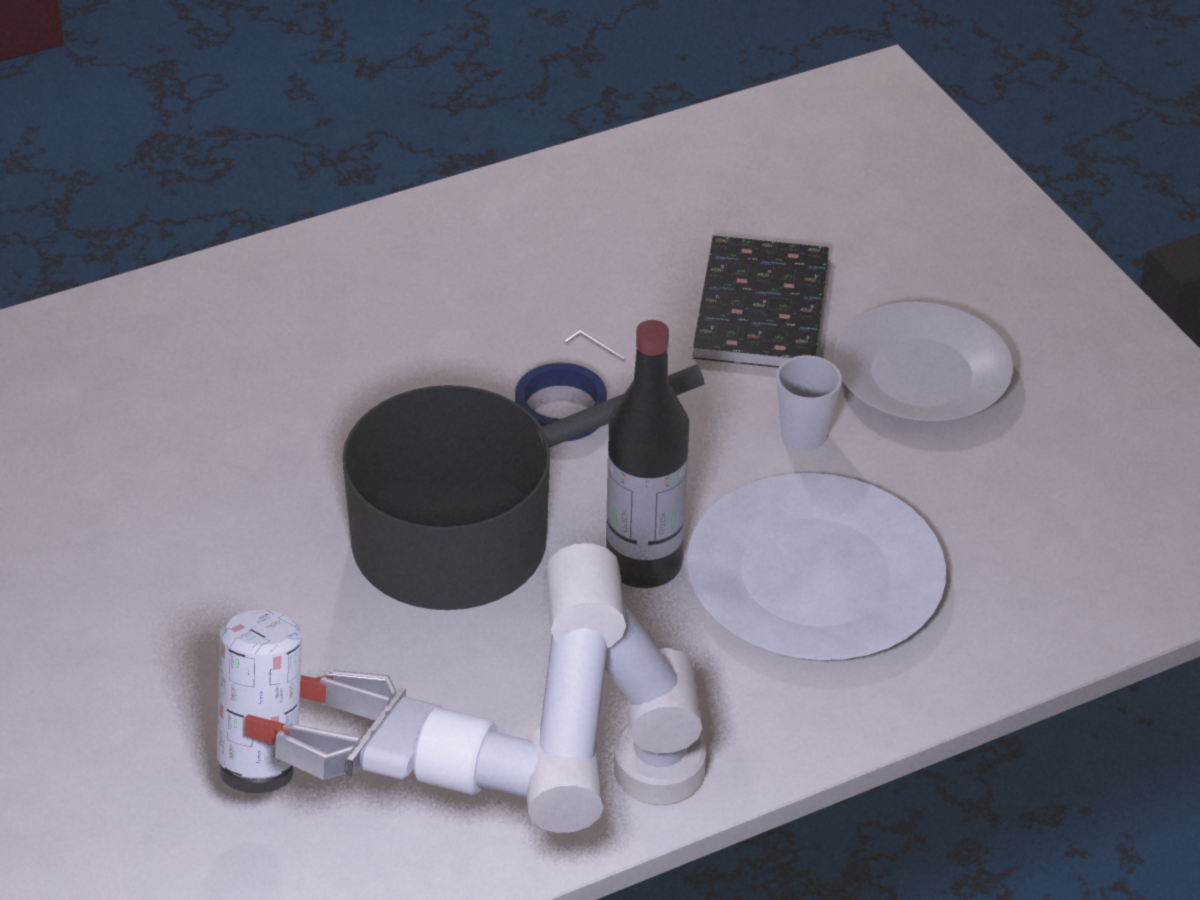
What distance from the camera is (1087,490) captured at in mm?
2733

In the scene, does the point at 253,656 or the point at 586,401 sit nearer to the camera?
the point at 253,656

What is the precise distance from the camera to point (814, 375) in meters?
2.763

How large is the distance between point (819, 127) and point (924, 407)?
0.495 m

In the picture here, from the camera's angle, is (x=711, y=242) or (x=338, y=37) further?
(x=338, y=37)

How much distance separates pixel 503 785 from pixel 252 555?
486mm

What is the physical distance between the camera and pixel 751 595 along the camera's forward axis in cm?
261.5

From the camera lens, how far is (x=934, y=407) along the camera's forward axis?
110.65 inches

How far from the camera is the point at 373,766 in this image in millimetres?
2281

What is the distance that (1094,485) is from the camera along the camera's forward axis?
2.738 m

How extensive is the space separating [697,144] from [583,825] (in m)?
1.100

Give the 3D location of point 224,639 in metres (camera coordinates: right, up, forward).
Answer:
(-0.322, -0.162, 2.304)

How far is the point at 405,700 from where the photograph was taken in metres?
2.351

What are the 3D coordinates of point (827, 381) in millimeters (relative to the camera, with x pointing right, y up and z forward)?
(233, 70, 2756)

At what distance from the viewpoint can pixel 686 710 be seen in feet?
7.712

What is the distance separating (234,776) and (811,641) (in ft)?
1.871

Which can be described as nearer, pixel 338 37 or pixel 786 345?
pixel 786 345
